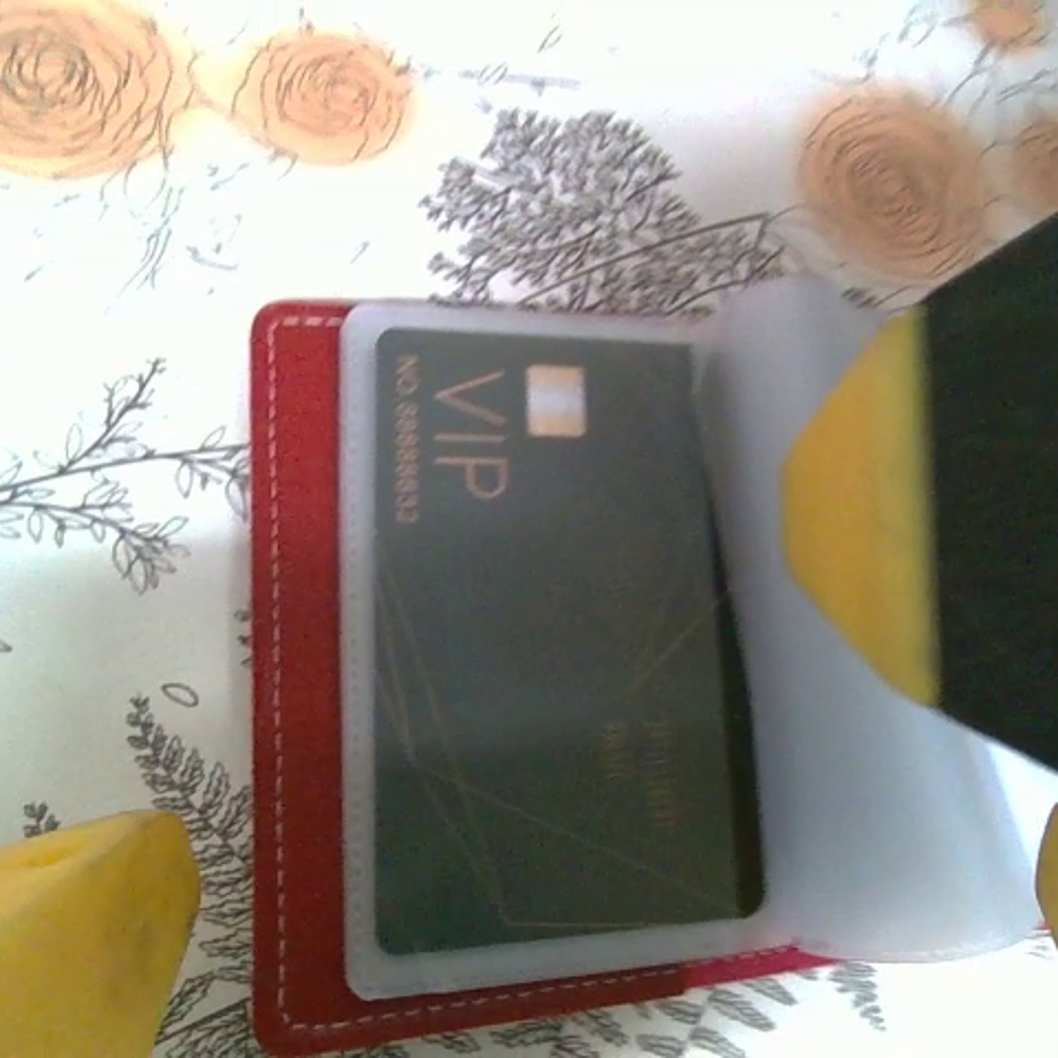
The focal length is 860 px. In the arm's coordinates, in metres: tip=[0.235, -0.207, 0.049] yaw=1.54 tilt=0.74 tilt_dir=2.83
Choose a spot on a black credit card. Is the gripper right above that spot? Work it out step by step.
Black credit card: pixel (567, 792)
Spot straight below the gripper: (575, 828)
Offset right in the image ≈ -0.001 m
Offset up in the image ≈ 0.005 m
Image right, in the arm's axes = (cos(yaw), sin(yaw)) = (cos(1.54), sin(1.54)) = (0.031, 1.000)
Image up, in the arm's axes = (-sin(yaw), cos(yaw)) = (-1.000, 0.031)
Move = offset right × image right + offset up × image up = -0.001 × (0.031, 1.000) + 0.005 × (-1.000, 0.031) = (-0.005, -0.001) m
Goal = tip + move = (0.235, -0.207) + (-0.005, -0.001) = (0.230, -0.208) m
Length of the move = √((-0.005)² + (-0.001)²) = 0.005 m
Lined up (within 0.02 m)? 0.005 < 0.02, so yes
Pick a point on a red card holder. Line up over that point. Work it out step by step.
Red card holder: pixel (309, 1012)
Spot straight below the gripper: (575, 828)
Offset right in the image ≈ -0.033 m
Offset up in the image ≈ -0.022 m
Image right, in the arm's axes = (cos(yaw), sin(yaw)) = (cos(1.54), sin(1.54)) = (0.031, 1.000)
Image up, in the arm's axes = (-sin(yaw), cos(yaw)) = (-1.000, 0.031)
Move = offset right × image right + offset up × image up = -0.033 × (0.031, 1.000) + (-0.022) × (-1.000, 0.031) = (0.021, -0.034) m
Goal = tip + move = (0.235, -0.207) + (0.021, -0.034) = (0.256, -0.241) m
Length of the move = √(0.021² + (-0.034)²) = 0.040 m
Lined up already (within 0.02 m)? 0.040 ≥ 0.02, so no
